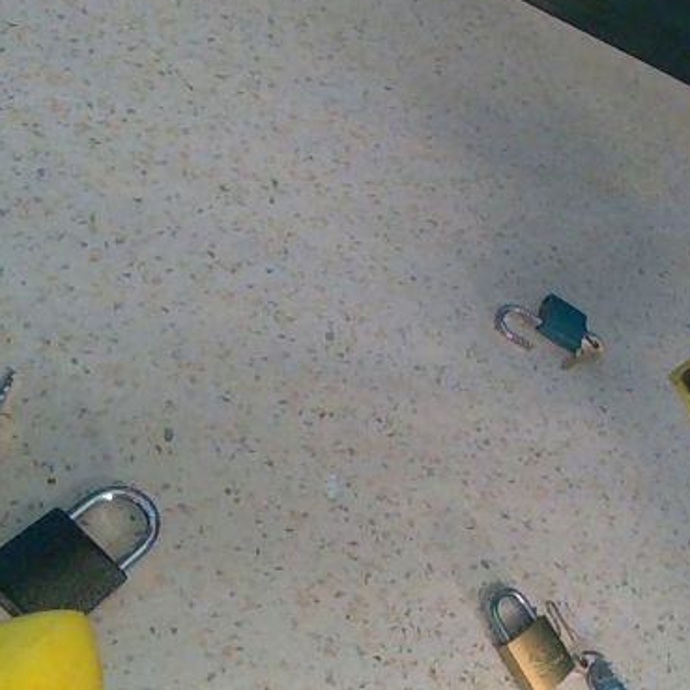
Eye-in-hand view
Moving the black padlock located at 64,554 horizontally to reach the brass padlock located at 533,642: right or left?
right
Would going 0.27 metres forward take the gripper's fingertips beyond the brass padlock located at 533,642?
Yep.
